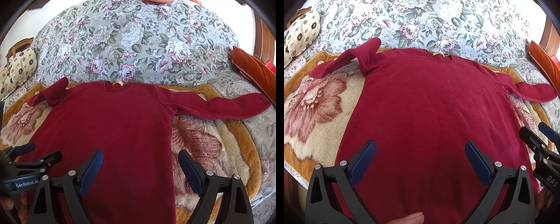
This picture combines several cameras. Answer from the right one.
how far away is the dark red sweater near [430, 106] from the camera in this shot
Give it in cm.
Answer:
Estimated at 16.6 cm.
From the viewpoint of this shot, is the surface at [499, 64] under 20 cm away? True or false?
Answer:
False
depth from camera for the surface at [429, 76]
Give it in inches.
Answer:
Roughly 8.7 in.
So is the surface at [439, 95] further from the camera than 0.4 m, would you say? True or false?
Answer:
False
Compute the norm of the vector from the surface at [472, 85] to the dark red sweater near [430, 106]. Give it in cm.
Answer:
That's roughly 13.6 cm.
